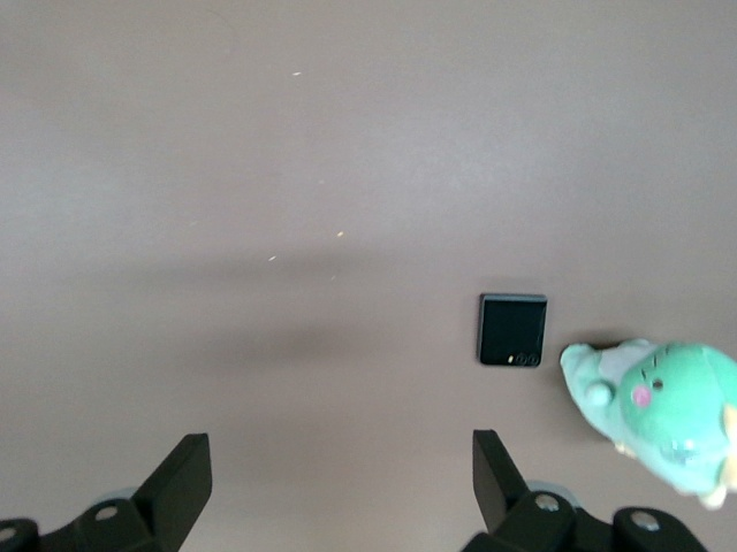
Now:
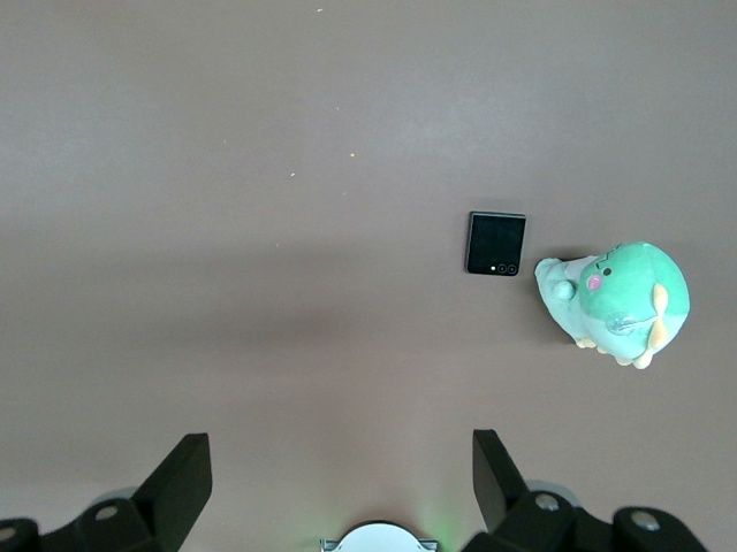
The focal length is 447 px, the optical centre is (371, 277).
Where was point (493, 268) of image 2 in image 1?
[511, 359]
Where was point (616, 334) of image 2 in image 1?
[675, 463]
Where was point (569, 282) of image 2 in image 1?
[606, 384]
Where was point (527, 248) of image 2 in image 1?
[550, 333]
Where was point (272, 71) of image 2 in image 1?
[245, 143]
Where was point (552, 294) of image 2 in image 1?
[585, 397]
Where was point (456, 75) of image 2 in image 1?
[457, 139]
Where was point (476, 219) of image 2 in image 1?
[488, 304]
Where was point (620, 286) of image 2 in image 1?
[677, 406]
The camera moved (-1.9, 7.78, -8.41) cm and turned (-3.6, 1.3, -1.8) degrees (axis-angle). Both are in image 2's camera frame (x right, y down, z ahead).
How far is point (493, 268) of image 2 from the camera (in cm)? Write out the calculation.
Same point in image 1: (511, 359)
Lens distortion: small
With the camera's turn undone = (511, 359) rotated by (3.6, -1.3, 1.8) degrees = (496, 334)
Shift in y = 334 − 268 = 66 px
Pixels from centre = 334 − 277 = 57 px
Depth = (focal length × move down − pixels from centre × move ahead) / shift = (447 × 7.78 − 57 × (-8.41)) / 66 = (3477.66 − (-479.37)) / 66 = 3957.03 / 66 = 60.0 cm
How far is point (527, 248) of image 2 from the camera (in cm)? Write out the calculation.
Same point in image 1: (550, 333)
Lens distortion: small
With the camera's turn undone = (550, 333) rotated by (3.6, -1.3, 1.8) degrees = (536, 310)
Shift in y = 310 − 248 = 62 px
Pixels from centre = 310 − 277 = 33 px
Depth = (focal length × move down − pixels from centre × move ahead) / shift = (447 × 7.78 − 33 × (-8.41)) / 62 = (3477.66 − (-277.53)) / 62 = 3755.19 / 62 = 60.6 cm
